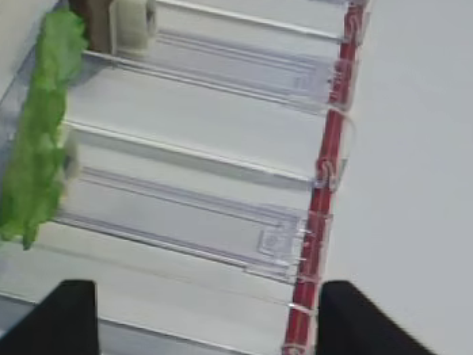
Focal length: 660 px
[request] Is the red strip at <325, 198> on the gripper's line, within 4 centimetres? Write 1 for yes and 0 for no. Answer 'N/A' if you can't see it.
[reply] 0
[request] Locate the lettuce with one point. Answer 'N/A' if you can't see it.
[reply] <41, 144>
